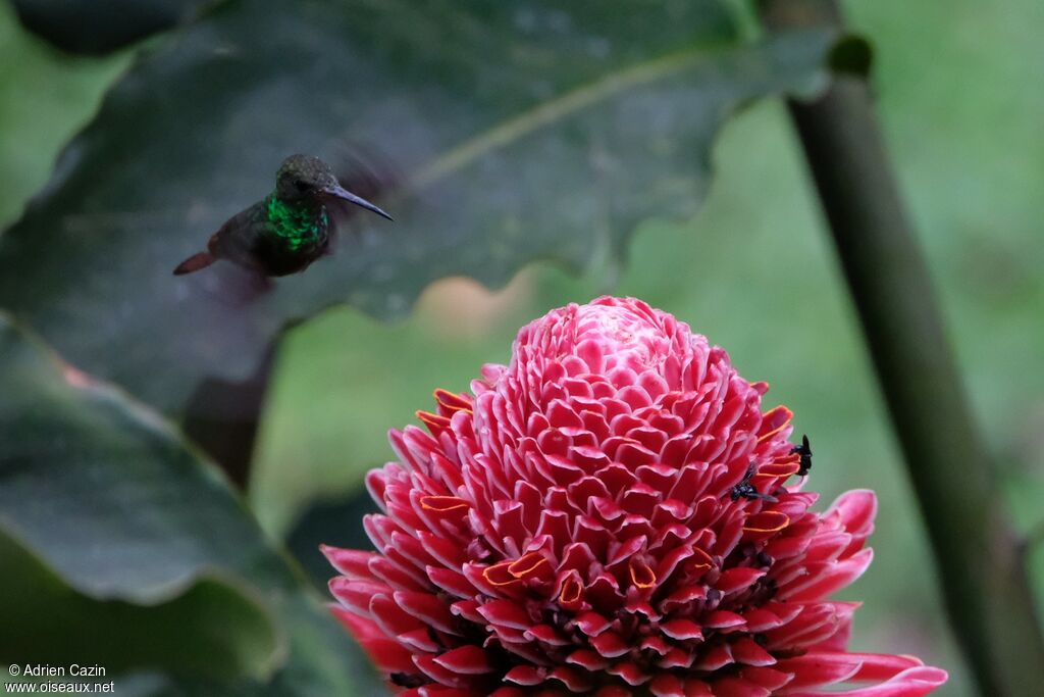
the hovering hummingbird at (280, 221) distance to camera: 23.8 inches.
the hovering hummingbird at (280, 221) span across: 1.0 inches.
